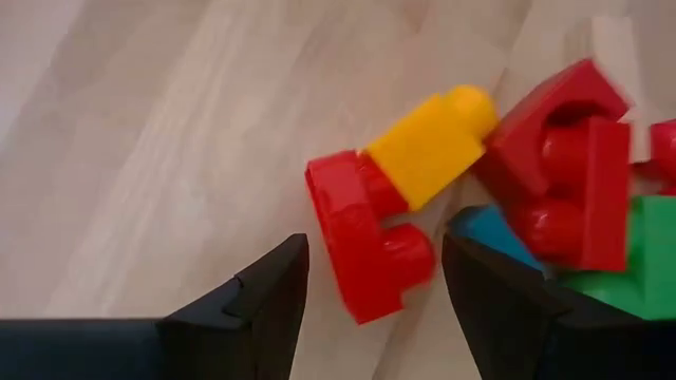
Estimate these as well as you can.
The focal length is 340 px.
Looking at the yellow block at x=428, y=143, how wide is it? Answer in centimeters. 3
Distance of the red block at x=364, y=248 from the lens? Answer in centimeters. 13
Say the depth of the yellow block at x=428, y=143. Answer in centimeters. 13
